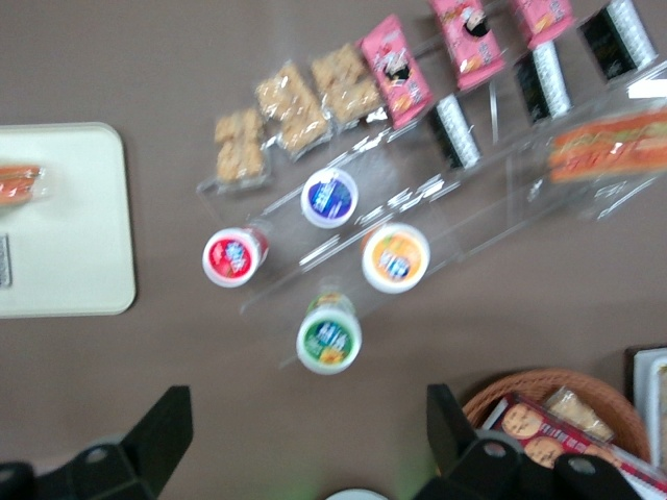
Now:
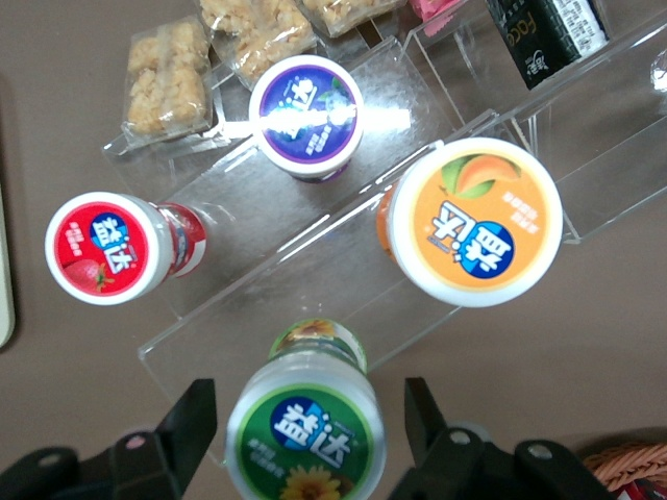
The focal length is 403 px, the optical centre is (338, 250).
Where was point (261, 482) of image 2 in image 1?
[311, 354]
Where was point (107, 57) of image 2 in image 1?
[197, 125]
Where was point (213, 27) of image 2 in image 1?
[268, 115]
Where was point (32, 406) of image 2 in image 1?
[145, 345]
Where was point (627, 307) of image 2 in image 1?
[521, 293]
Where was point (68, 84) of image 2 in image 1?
[171, 142]
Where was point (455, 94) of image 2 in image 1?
[417, 156]
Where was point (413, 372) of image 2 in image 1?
[385, 329]
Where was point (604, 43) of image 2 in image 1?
[479, 157]
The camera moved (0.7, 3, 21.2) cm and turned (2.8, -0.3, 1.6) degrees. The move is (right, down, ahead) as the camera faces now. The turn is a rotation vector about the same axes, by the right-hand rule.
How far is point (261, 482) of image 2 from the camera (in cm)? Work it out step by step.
Match in image 1: (311, 354)
Lens distortion: small
With the camera's turn undone = (311, 354) rotated by (-2.8, 0.3, -1.6) degrees = (316, 376)
Parallax in y = 376 - 482 = -106 px
Pixels from centre = 376 - 250 = 126 px
Depth = (focal length * move down - pixels from centre * move ahead) / parallax = (403 * 3 - 126 * 21.2) / (-106) = (1209 - 2671.2) / (-106) = -1462.2 / (-106) = 13.8 cm
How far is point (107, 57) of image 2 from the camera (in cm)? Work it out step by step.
Match in image 1: (197, 125)
Lens distortion: small
With the camera's turn undone = (197, 125) rotated by (-2.8, 0.3, -1.6) degrees = (198, 150)
Parallax in y = 150 - 57 = 93 px
Pixels from centre = 150 - 250 = -100 px
Depth = (focal length * move down - pixels from centre * move ahead) / parallax = (403 * 3 - (-100) * 21.2) / 93 = (1209 - (-2120)) / 93 = 3329 / 93 = 35.8 cm
